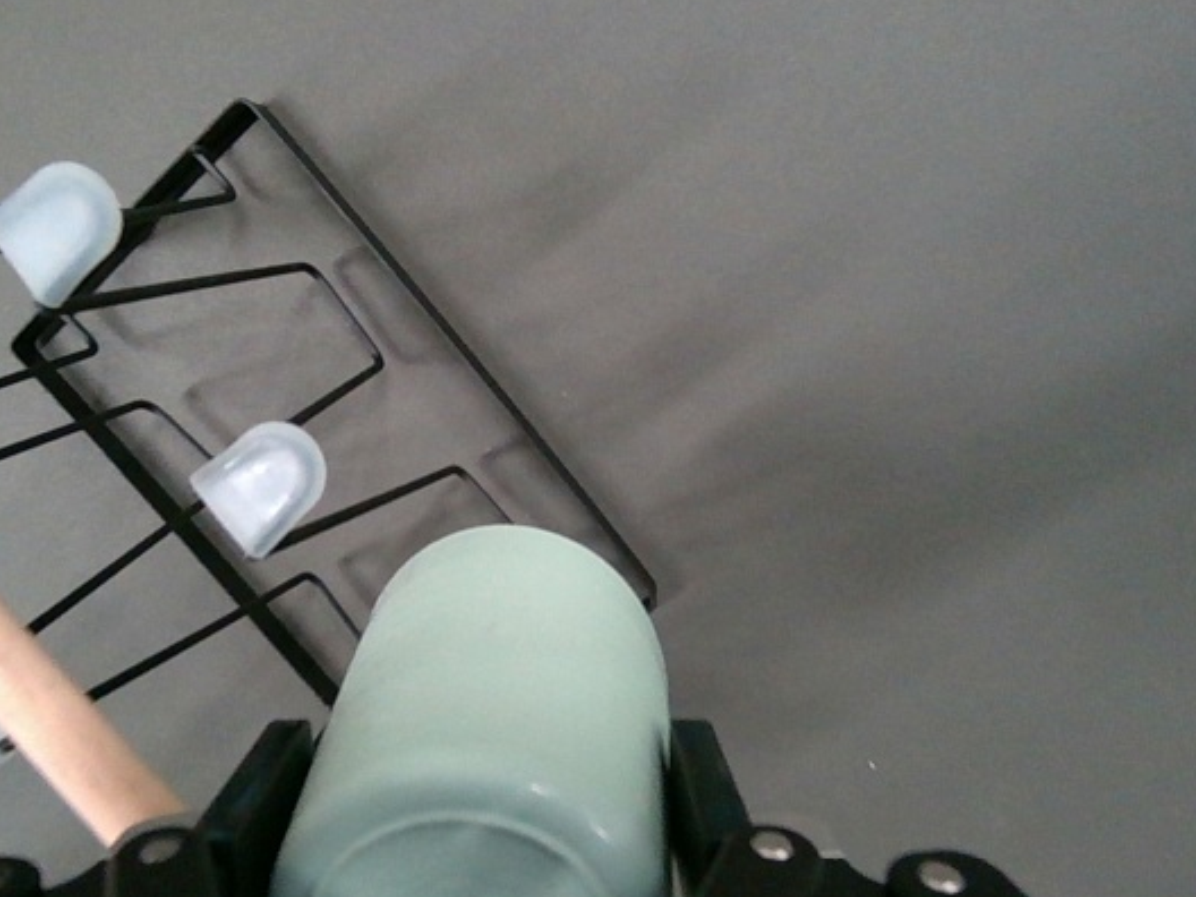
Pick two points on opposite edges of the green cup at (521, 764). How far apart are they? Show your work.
True span: about 5.6 cm
Edge pixels: (313, 764), (667, 764)
Span in pixels = 667 - 313 = 354 px
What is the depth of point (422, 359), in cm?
31.6
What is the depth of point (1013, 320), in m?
0.290
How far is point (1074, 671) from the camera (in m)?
0.315
